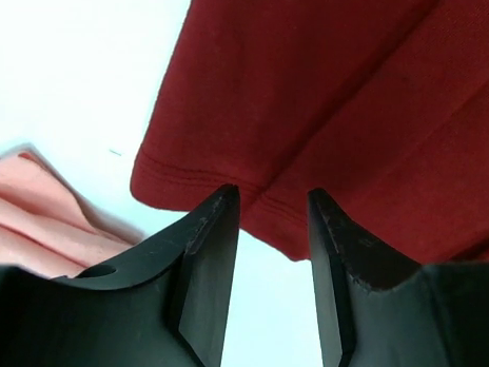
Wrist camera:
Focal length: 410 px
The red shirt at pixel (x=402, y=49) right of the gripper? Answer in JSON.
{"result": true}
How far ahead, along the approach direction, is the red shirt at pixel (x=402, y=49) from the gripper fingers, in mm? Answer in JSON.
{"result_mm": 17}
